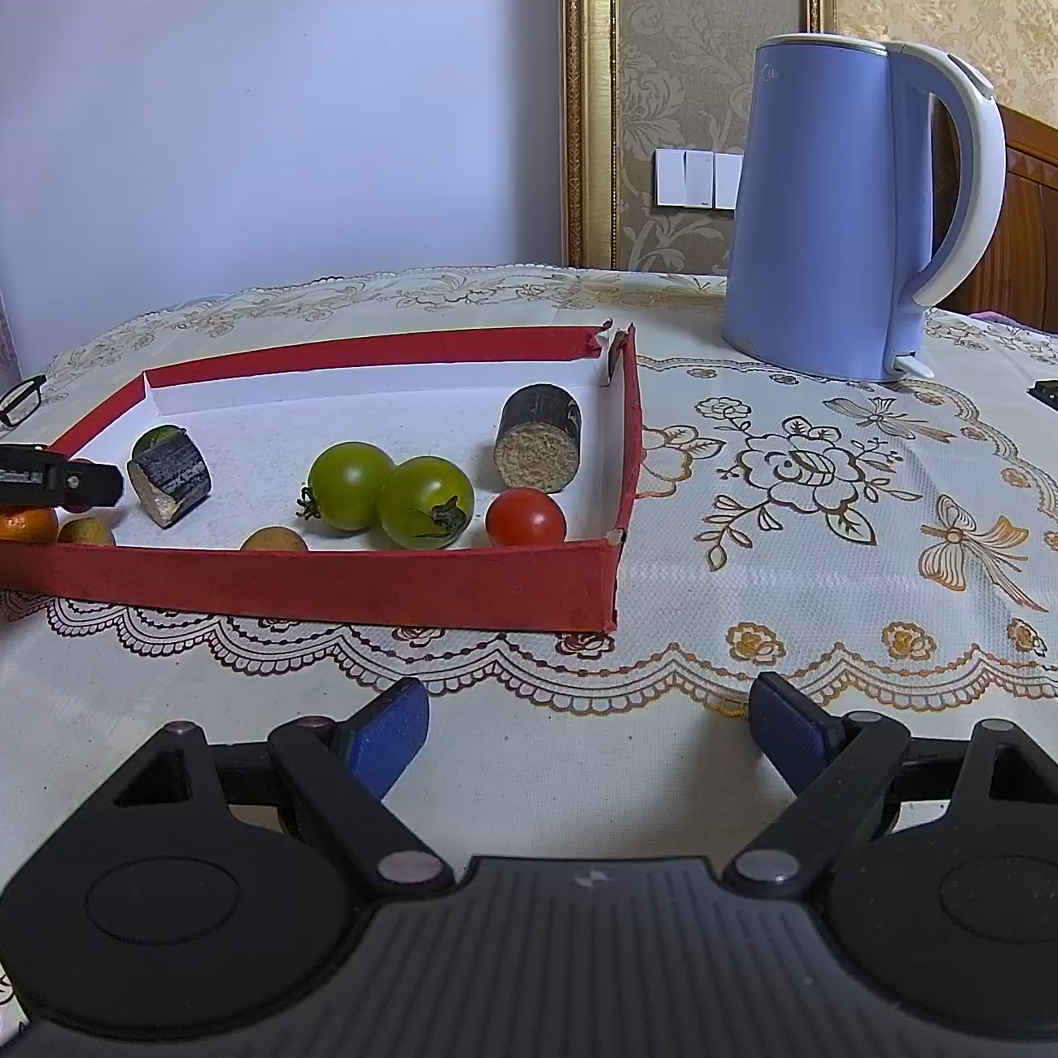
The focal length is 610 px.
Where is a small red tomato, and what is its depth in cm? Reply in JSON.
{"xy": [522, 516], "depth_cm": 19.5}
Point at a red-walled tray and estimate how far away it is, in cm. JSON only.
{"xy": [526, 589], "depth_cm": 17.1}
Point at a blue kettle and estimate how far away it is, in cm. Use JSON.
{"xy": [833, 273], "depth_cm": 32.4}
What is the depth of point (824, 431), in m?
0.293
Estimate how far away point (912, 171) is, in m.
0.278
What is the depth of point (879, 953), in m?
0.041
